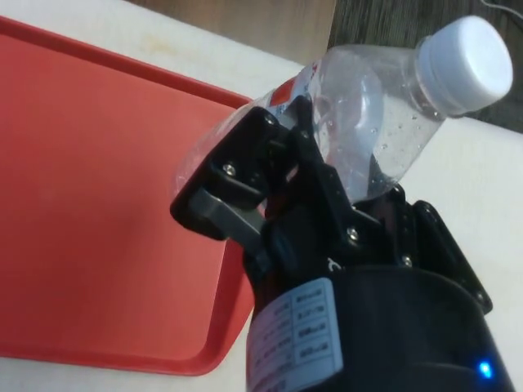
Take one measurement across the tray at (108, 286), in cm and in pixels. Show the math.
True size: about 26.5 cm
Edge pixels: (126, 58), (126, 368)
Size in pixels = 368 - 58 = 310 px
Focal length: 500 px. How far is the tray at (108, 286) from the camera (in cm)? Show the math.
Depth = focal length * true size / size in pixels = 500 * 26.5 / 310 = 42.7 cm
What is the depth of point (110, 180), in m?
0.44
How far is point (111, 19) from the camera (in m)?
0.45
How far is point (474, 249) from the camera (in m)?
0.58
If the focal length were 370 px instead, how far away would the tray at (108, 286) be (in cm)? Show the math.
Depth = focal length * true size / size in pixels = 370 * 26.5 / 310 = 31.6 cm
